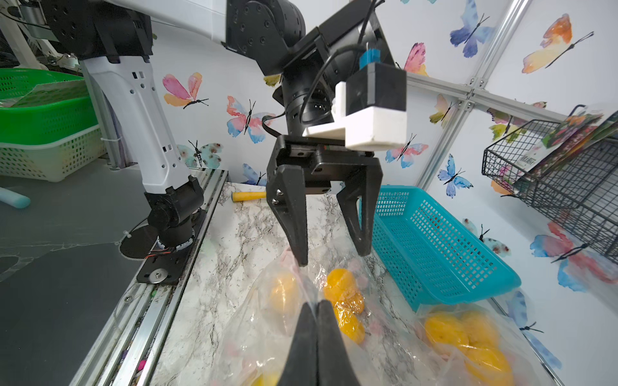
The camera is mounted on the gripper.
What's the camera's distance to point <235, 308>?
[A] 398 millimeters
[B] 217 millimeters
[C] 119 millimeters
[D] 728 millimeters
A
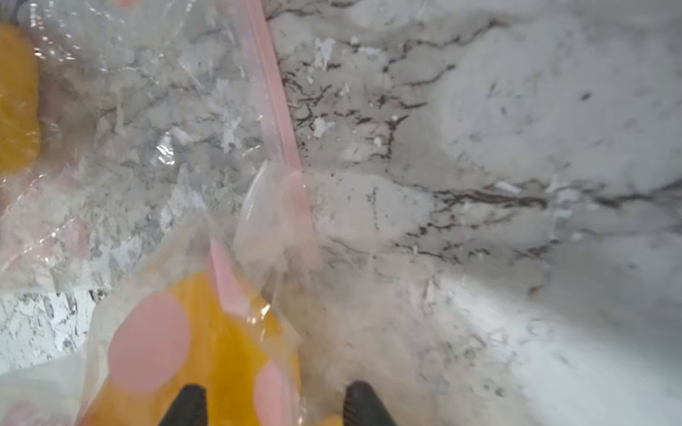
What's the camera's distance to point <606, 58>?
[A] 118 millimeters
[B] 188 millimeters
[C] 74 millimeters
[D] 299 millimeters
A
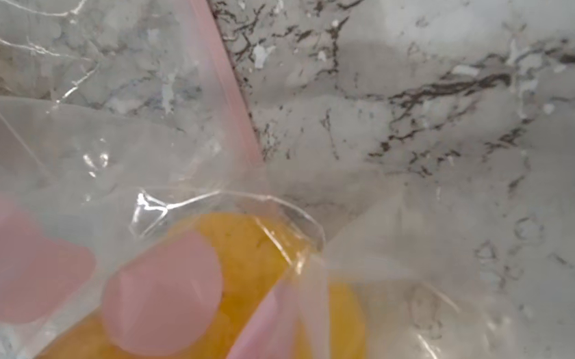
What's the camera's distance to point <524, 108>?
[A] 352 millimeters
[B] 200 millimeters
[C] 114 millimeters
C
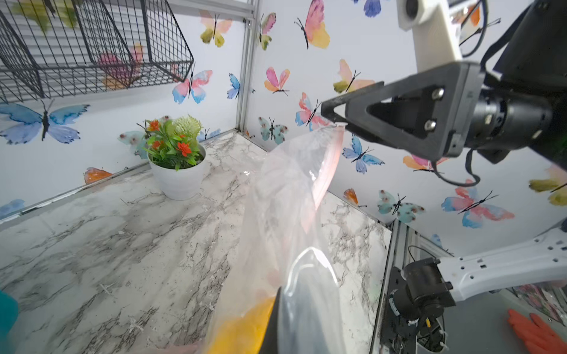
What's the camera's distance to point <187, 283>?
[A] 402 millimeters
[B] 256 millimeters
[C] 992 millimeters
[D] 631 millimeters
A
